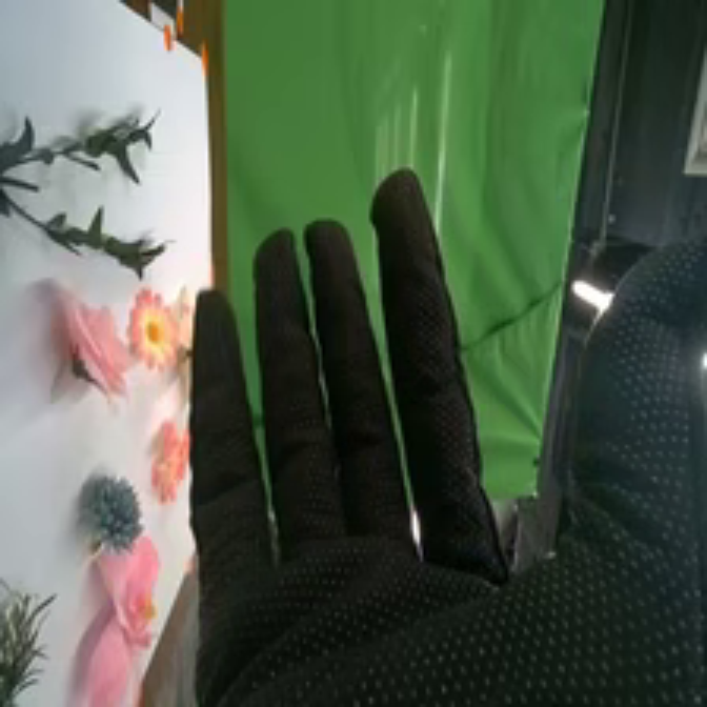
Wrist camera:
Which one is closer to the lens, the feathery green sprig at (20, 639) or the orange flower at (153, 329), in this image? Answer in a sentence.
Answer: Of the feathery green sprig at (20, 639) and the orange flower at (153, 329), the shallower in depth is the feathery green sprig.
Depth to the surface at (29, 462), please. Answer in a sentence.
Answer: In this image, the depth of the surface at (29, 462) is roughly 18.9 cm.
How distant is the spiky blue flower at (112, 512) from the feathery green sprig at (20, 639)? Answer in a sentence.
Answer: A string stretched from the feathery green sprig at (20, 639) to the spiky blue flower at (112, 512) would measure 5.7 cm.
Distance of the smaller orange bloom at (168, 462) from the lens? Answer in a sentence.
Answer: The distance from the camera to the smaller orange bloom at (168, 462) is 32.4 cm.
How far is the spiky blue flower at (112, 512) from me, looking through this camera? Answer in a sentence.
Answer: The depth of the spiky blue flower at (112, 512) is 23.7 cm.
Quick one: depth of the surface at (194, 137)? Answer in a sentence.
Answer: The range from the camera to the surface at (194, 137) is 38.0 cm.
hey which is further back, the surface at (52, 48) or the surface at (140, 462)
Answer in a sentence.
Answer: In terms of distance to the camera, between the surface at (52, 48) and the surface at (140, 462) the larger belongs to the surface at (140, 462).
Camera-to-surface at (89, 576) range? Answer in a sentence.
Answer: From where the picture was taken, the surface at (89, 576) is about 23.5 cm away.
